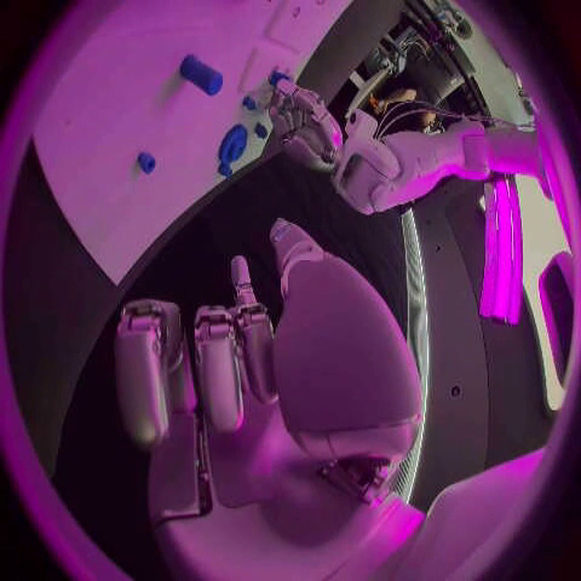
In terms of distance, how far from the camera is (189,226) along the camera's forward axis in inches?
11.52

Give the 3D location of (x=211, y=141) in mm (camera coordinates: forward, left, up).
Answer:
(181, 106, 170)

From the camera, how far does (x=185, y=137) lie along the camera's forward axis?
0.441 ft

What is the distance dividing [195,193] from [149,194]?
106 mm

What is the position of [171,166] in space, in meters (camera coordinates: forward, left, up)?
(0.146, 0.138, 0.119)

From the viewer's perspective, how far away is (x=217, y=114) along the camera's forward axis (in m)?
0.151

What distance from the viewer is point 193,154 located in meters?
0.168

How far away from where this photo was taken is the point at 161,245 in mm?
245

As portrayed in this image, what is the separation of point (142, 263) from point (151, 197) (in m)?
0.120

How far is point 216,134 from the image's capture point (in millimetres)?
180

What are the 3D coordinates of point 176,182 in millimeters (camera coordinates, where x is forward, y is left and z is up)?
(174, 149, 118)

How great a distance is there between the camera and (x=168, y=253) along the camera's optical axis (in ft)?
0.857

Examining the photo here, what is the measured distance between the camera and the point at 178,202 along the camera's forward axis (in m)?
0.209

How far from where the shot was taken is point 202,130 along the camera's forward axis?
151 millimetres
